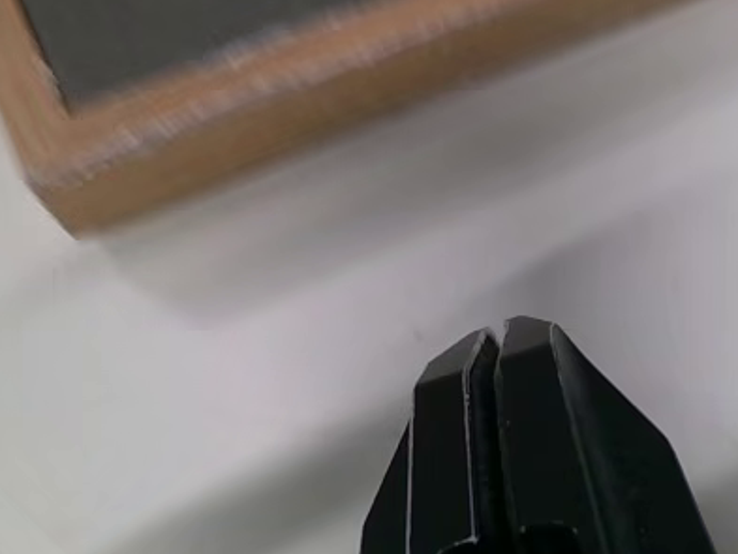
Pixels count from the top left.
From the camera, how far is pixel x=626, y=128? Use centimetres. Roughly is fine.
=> roughly 14cm
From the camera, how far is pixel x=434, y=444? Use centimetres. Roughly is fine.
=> roughly 7cm
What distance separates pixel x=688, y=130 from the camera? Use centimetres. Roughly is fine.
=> roughly 14cm
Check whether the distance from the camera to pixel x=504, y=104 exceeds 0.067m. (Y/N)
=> Y
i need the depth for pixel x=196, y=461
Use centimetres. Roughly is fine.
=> roughly 12cm
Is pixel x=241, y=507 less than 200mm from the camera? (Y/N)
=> Y
